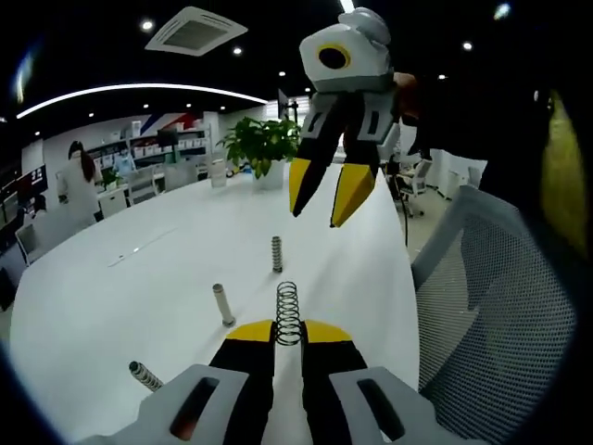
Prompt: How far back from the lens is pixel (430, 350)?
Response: 161 mm

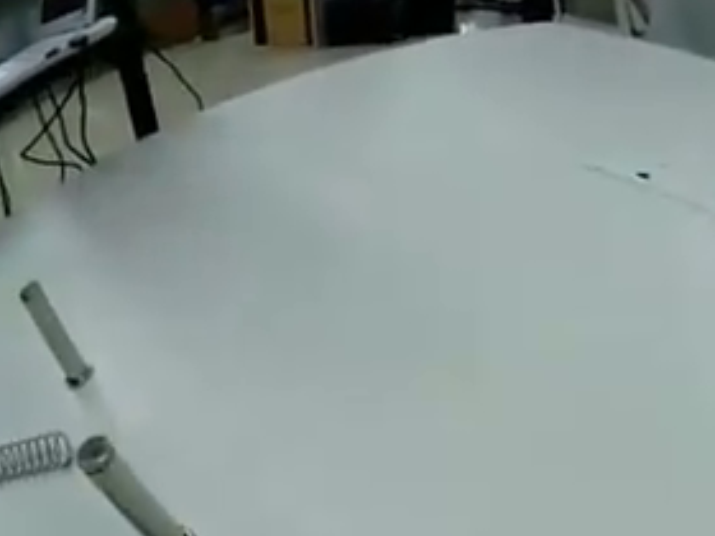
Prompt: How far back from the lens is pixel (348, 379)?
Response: 220 mm

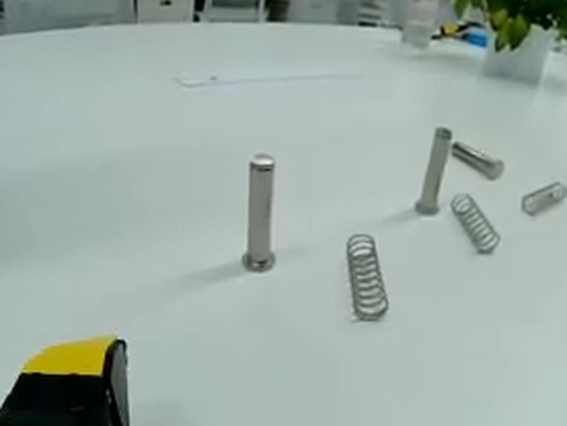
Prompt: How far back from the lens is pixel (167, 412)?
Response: 147 mm

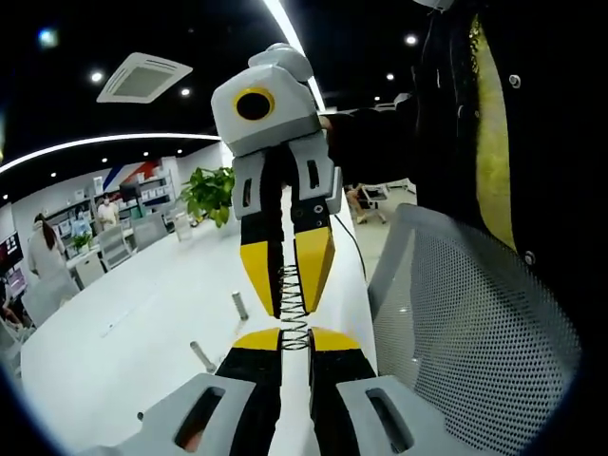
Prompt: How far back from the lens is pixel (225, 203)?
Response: 796 mm

